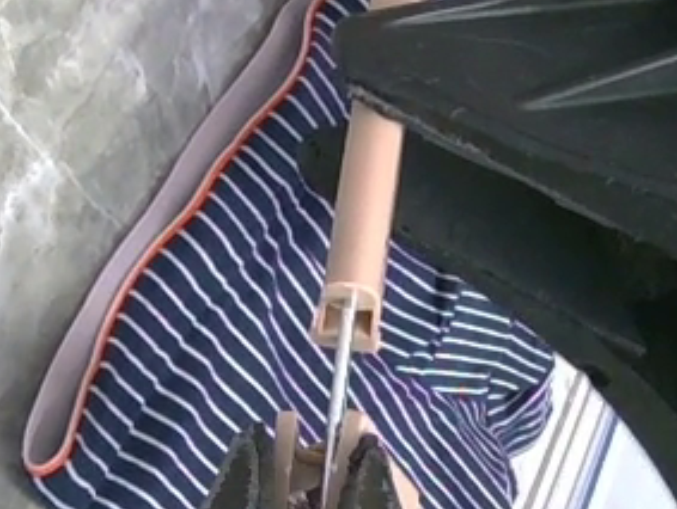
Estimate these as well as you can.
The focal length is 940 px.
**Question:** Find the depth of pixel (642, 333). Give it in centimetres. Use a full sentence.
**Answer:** The distance between the lens and pixel (642, 333) is 19.6 centimetres.

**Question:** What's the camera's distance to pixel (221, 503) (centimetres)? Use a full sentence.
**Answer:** Seen from the camera, pixel (221, 503) lies at a depth of 10.8 centimetres.

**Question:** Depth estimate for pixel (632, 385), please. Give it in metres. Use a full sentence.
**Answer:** Relative to the camera, pixel (632, 385) sits at a depth of 0.193 metres.

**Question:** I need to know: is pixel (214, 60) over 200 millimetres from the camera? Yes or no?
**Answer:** Yes.

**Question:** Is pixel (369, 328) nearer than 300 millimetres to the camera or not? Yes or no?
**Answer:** Yes.

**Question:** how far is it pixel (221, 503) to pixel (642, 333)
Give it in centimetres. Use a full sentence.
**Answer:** A string stretched from pixel (221, 503) to pixel (642, 333) would measure 11.8 centimetres.

